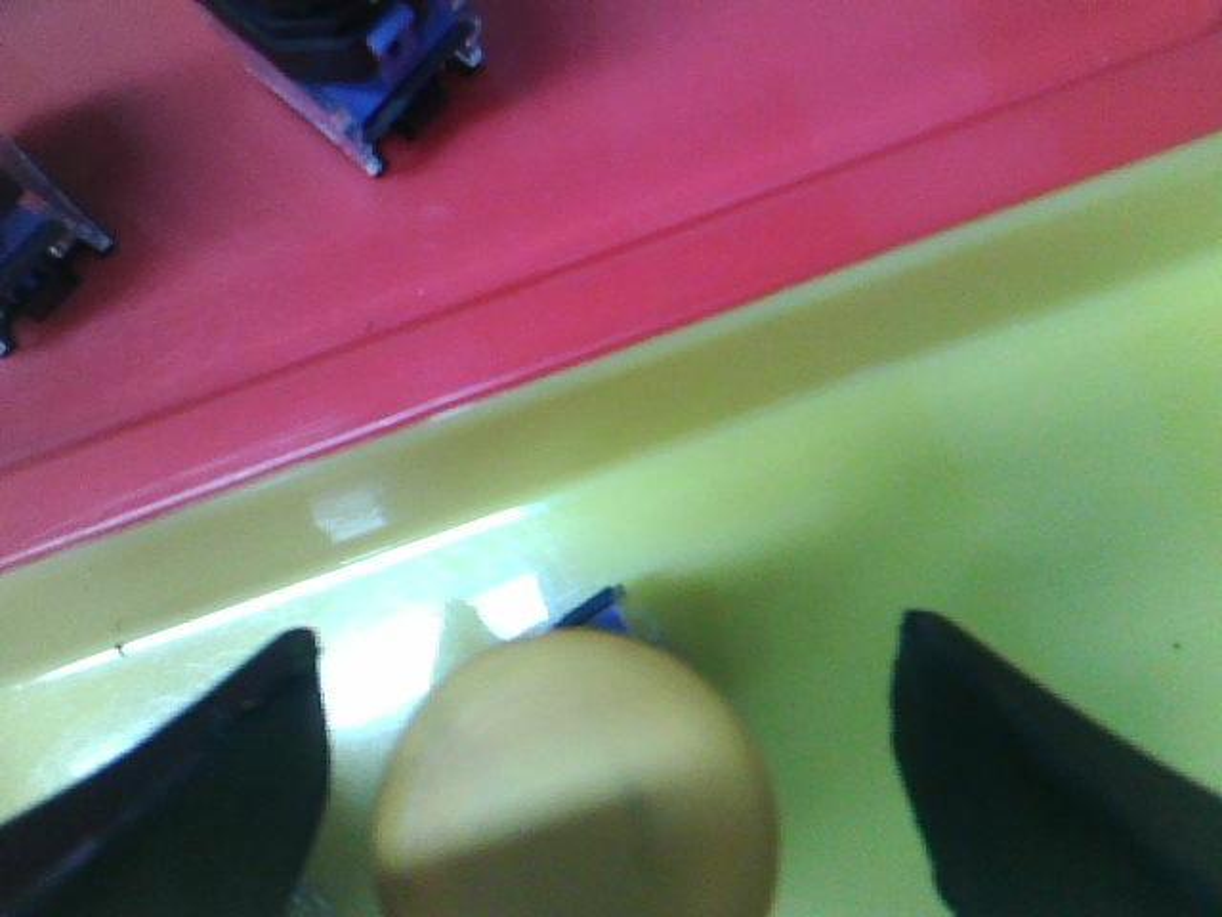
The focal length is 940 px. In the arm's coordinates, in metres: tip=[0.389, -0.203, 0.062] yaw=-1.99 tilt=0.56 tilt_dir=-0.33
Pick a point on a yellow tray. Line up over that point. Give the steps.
Yellow tray: at (965, 425)
Where the gripper would land: (629, 694)
Offset right in the picture ≈ 0.056 m
Offset up in the picture ≈ 0.041 m
Picture right, in the arm's axes = (cos(yaw), sin(yaw)) = (cos(-1.99), sin(-1.99)) = (-0.407, -0.913)
Picture up, in the arm's axes = (-sin(yaw), cos(yaw)) = (0.913, -0.407)
Move = offset right × picture right + offset up × picture up = 0.056 × (-0.407, -0.913) + 0.041 × (0.913, -0.407) = (0.015, -0.068) m
Goal = tip + move = (0.389, -0.203) + (0.015, -0.068) = (0.404, -0.271) m
Distance to move = √(0.015² + (-0.068)²) = 0.070 m
Lined up to begin with (within 0.02 m)? 0.070 ≥ 0.02, so no
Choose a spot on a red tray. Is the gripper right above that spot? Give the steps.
Red tray: at (646, 167)
Where the gripper would land: (629, 694)
Offset right in the picture ≈ 0.004 m
Offset up in the picture ≈ 0.090 m
Picture right, in the arm's axes = (cos(yaw), sin(yaw)) = (cos(-1.99), sin(-1.99)) = (-0.407, -0.913)
Picture up, in the arm's axes = (-sin(yaw), cos(yaw)) = (0.913, -0.407)
Move = offset right × picture right + offset up × picture up = 0.004 × (-0.407, -0.913) + 0.090 × (0.913, -0.407) = (0.081, -0.040) m
Goal = tip + move = (0.389, -0.203) + (0.081, -0.040) = (0.470, -0.243) m
Distance to move = √(0.081² + (-0.040)²) = 0.090 m
Lined up (within 0.02 m)? 0.090 ≥ 0.02, so no
